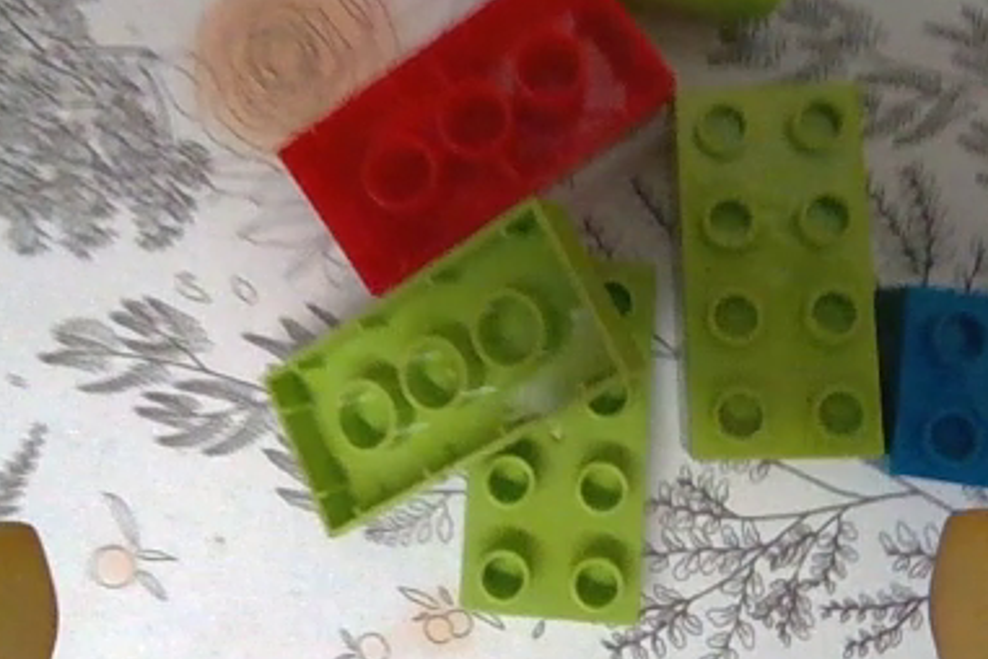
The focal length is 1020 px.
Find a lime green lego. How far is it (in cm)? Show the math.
Position in the image: (771, 164)
Edge pixels: (765, 86), (786, 454)
Apparent size = √((786 - 765)² + (454 - 86)²) = 369 px
True size ≈ 6.1 cm
Distance = focal length · true size / apparent size = 1020 · 6.1 / 369 = 16.9 cm
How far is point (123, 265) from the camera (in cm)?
20.0
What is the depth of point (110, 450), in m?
0.20
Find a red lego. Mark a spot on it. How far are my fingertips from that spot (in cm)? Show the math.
Where the fingertips would meet: pixel (495, 569), depth ≈ 9.3 cm
Red lego: pixel (545, 73), depth ≈ 17.7 cm
Forward = object depth - fingertip depth = 17.7 - 9.3 = 8.4 cm
Right of the fingertips ≈ 1.0 cm
Down from the fingertips ≈ -5.5 cm
Distance = √(forward² + right² + down²) = √(8.4² + 1.0² + (-5.5)²) = 10.1 cm
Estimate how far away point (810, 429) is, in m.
0.17
